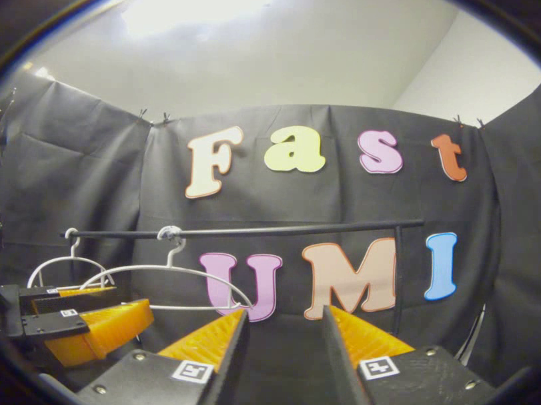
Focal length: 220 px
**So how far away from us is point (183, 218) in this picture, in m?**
0.804 m or so.

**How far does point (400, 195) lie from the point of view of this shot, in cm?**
That's 69.5 cm.

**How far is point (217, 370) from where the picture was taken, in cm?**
Roughly 6.4 cm.

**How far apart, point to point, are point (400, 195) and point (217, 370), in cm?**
That's roughly 82.1 cm.

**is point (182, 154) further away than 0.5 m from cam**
Yes

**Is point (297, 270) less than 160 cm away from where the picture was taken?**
Yes

